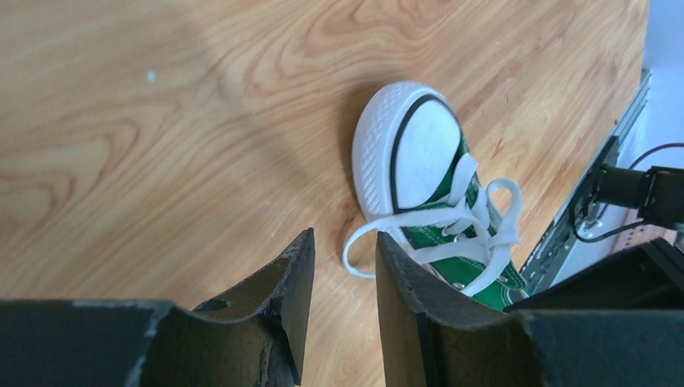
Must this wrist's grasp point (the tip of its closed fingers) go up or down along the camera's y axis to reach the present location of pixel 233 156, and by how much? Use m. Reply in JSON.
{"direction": "up", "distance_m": 0.037}

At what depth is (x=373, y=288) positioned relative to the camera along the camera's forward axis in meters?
0.26

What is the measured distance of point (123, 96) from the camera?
0.433ft

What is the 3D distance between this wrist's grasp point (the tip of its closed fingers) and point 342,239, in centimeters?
7.9

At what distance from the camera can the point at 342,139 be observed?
0.21 metres

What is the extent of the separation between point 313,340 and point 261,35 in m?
0.19

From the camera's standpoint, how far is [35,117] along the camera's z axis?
11.7 centimetres

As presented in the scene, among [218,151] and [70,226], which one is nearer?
[70,226]

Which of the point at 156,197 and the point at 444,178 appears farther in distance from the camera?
the point at 444,178

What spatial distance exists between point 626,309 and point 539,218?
1.048 ft

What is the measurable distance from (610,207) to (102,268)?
0.81 meters

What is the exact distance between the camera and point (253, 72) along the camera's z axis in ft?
0.54

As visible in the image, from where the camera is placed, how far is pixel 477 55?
0.28m

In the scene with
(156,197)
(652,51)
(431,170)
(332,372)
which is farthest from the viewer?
(652,51)

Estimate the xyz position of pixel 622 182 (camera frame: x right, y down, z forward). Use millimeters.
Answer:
(432, -23, 544)

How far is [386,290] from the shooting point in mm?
104

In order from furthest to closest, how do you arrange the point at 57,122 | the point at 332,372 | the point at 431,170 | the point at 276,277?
1. the point at 332,372
2. the point at 431,170
3. the point at 57,122
4. the point at 276,277

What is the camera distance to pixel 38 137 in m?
0.12

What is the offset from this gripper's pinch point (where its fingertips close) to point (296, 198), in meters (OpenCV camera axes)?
(-0.028, -0.016, 0.047)

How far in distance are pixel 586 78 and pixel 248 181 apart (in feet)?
1.61

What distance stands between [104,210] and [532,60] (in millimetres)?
379

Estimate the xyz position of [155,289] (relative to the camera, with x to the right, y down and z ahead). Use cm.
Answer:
(-8.7, 4.2, 15.6)

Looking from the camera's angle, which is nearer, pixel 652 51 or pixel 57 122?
pixel 57 122

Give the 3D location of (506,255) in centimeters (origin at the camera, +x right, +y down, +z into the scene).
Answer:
(10.4, 3.9, 22.8)

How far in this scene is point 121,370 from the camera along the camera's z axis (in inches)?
1.19

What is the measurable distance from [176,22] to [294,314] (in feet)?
0.41

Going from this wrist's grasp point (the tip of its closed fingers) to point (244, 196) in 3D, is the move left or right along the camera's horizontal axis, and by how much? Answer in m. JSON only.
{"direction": "left", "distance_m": 0.050}
